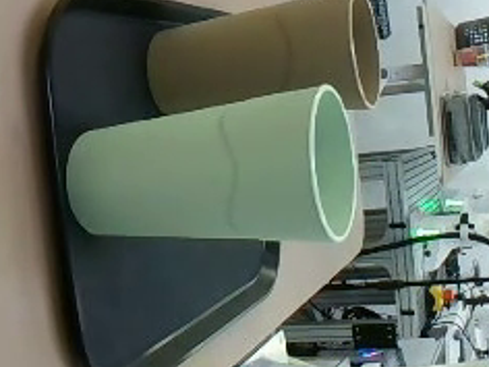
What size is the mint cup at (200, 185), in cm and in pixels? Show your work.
Physical span ≈ 17.3 cm
Edge pixels: (72, 208), (355, 159)
Span in the image = √((355 − 72)² + (208 − 159)²) = 287 px
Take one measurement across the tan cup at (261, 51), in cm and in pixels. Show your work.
Physical span ≈ 16.8 cm
Edge pixels: (147, 54), (375, 49)
Span in the image = √((375 − 147)² + (54 − 49)²) = 228 px
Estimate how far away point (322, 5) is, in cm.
48.9
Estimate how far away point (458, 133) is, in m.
2.503
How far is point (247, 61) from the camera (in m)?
0.504
